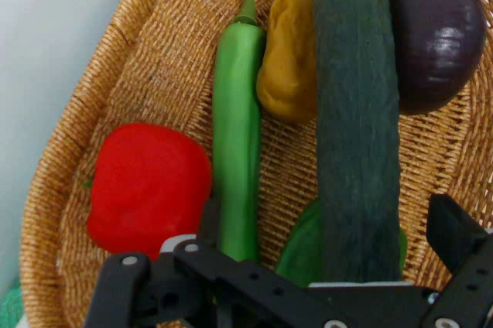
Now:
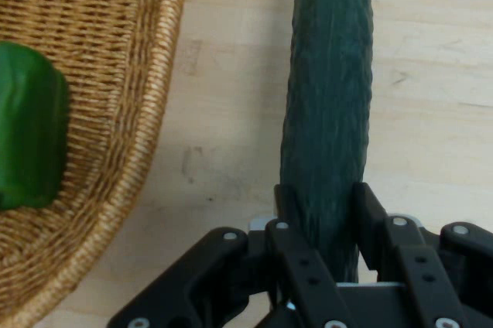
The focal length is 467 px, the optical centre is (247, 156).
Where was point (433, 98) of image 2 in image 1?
out of view
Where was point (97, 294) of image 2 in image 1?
out of view
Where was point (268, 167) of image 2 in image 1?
out of view
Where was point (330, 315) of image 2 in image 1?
on the gripper
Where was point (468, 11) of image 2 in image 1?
out of view
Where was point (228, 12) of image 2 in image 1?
out of view
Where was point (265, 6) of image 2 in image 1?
out of view
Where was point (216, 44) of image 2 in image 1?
out of view
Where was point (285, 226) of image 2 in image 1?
on the gripper
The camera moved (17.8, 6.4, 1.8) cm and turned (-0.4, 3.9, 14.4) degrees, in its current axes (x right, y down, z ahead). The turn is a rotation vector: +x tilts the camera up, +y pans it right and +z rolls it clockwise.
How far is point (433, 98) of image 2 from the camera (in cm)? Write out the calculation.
Same point in image 1: out of view, so can't triangulate
Depth by eye ≈ 27.7 cm
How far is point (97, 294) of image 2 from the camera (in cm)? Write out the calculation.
Same point in image 1: out of view, so can't triangulate
Depth by eye ≈ 26.3 cm
